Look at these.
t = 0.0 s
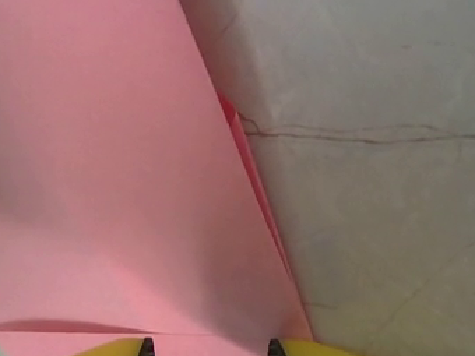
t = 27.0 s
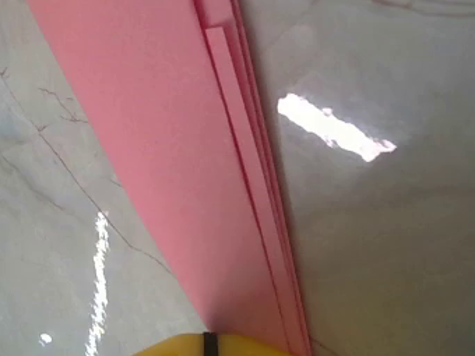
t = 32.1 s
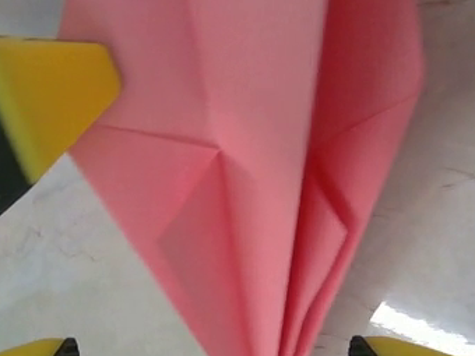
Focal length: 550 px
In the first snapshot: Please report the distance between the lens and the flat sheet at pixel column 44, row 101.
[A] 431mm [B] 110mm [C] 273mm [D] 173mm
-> [B] 110mm
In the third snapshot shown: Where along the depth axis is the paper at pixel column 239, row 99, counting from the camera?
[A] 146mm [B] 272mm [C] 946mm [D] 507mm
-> [A] 146mm
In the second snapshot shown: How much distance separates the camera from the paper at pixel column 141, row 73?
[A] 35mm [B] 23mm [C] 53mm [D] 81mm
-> [D] 81mm
